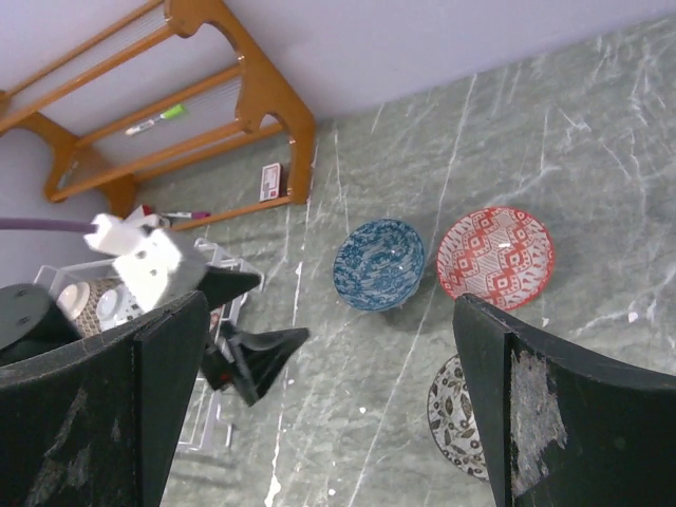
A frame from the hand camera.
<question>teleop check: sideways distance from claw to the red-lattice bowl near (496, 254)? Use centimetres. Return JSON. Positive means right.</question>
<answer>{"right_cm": 17.6}</answer>
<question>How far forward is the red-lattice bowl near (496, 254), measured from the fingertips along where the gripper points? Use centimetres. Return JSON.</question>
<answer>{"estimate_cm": 21.9}</answer>
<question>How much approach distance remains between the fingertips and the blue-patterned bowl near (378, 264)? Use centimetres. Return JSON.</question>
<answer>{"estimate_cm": 25.1}</answer>
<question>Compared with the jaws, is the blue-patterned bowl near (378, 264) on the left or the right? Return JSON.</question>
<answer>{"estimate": "right"}</answer>
